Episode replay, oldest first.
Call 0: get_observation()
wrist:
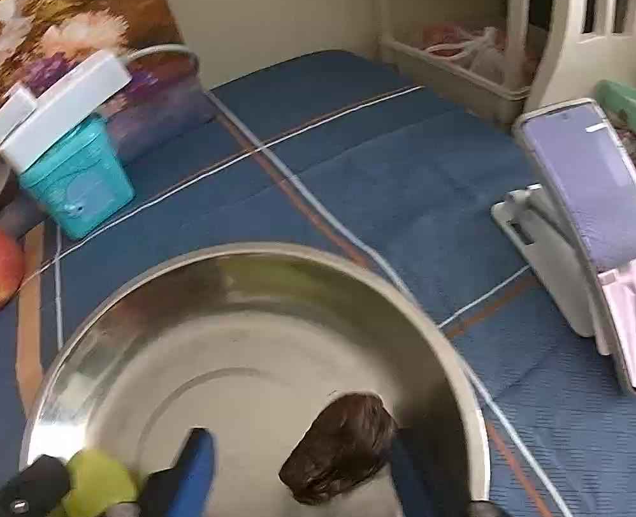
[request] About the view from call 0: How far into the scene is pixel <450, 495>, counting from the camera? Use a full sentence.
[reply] Judging by eye, pixel <450, 495> is 7 centimeters from the camera.
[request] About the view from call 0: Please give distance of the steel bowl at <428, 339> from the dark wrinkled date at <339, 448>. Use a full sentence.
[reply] The dark wrinkled date at <339, 448> lies at a distance from the steel bowl at <428, 339> of about 6 centimeters.
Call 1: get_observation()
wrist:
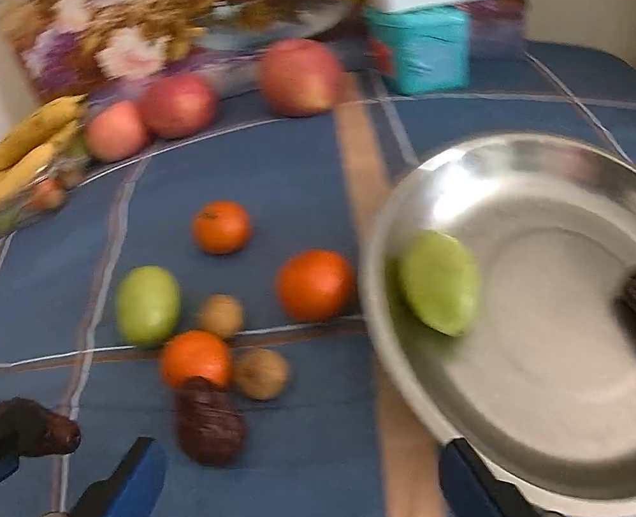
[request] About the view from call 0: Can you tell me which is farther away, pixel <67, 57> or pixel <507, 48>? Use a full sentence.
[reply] Depth comparison of pixel <67, 57> and pixel <507, 48>: the farther is pixel <507, 48>.
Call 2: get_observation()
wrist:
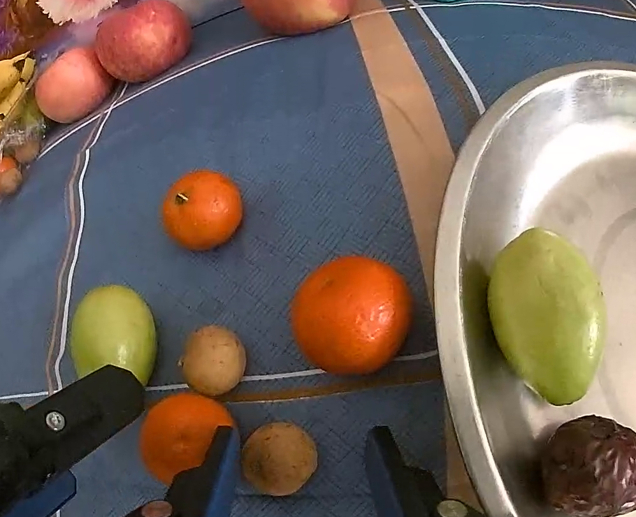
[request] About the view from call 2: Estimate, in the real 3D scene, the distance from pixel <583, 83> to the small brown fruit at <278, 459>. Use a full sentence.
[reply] The estimated distance from the small brown fruit at <278, 459> to pixel <583, 83> is 19 centimeters.
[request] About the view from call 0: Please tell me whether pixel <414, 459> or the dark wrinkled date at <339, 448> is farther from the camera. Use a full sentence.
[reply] Of pixel <414, 459> and the dark wrinkled date at <339, 448>, the more remote from the camera is the dark wrinkled date at <339, 448>.
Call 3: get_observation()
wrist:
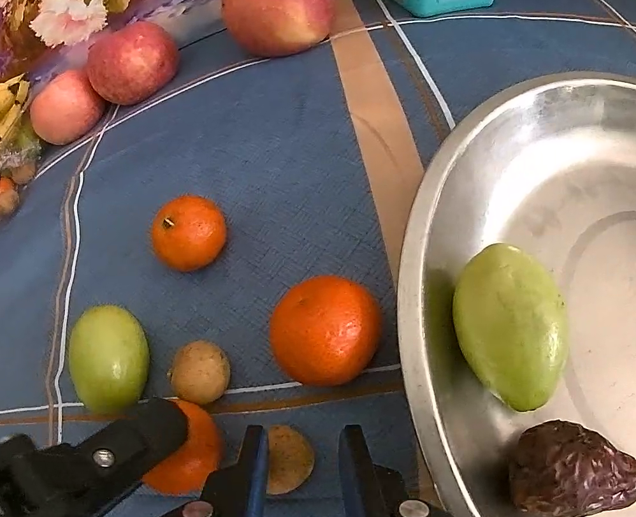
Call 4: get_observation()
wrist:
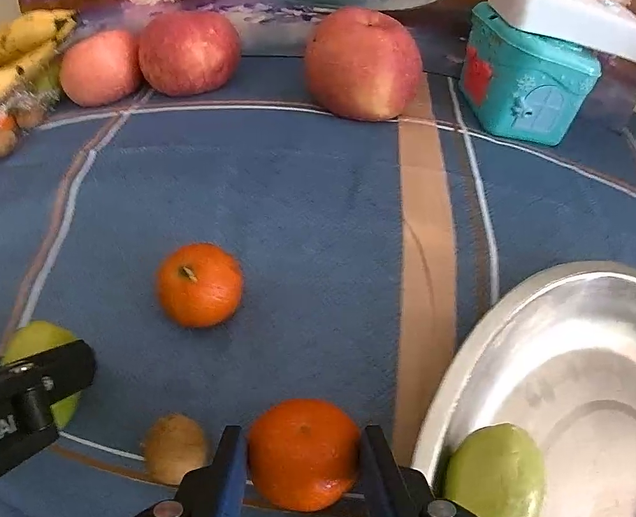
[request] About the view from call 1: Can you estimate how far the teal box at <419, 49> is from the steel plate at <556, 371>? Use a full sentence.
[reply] Taking depth into account, the steel plate at <556, 371> and the teal box at <419, 49> are 28 centimeters apart.
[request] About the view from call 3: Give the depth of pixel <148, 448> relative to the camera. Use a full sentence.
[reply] Relative to the camera, pixel <148, 448> sits at a depth of 9 centimeters.
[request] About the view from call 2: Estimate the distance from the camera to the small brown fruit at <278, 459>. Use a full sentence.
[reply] The small brown fruit at <278, 459> is at a depth of 11 centimeters.
